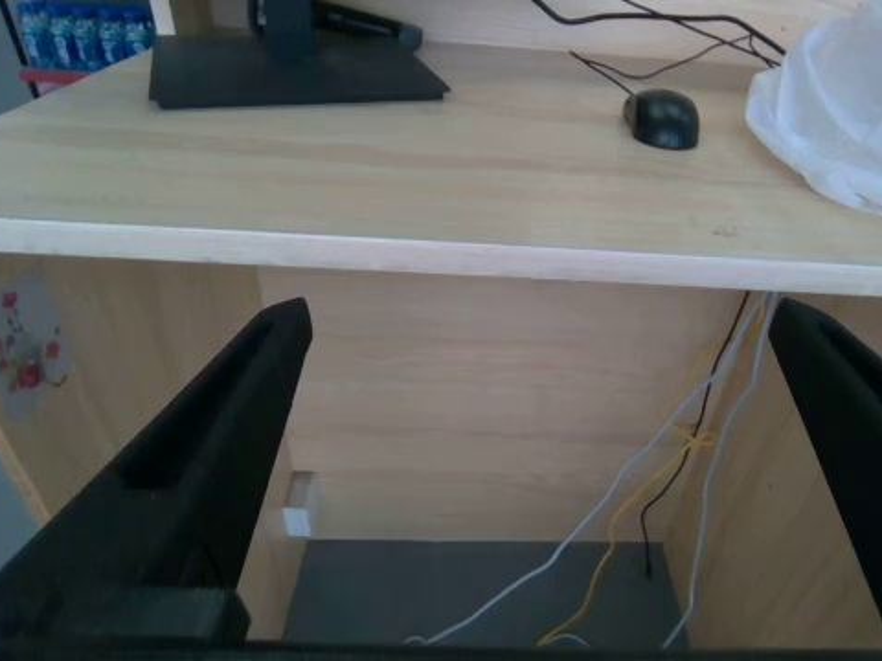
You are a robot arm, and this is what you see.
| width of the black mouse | 2.2 inches |
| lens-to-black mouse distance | 17.7 inches |
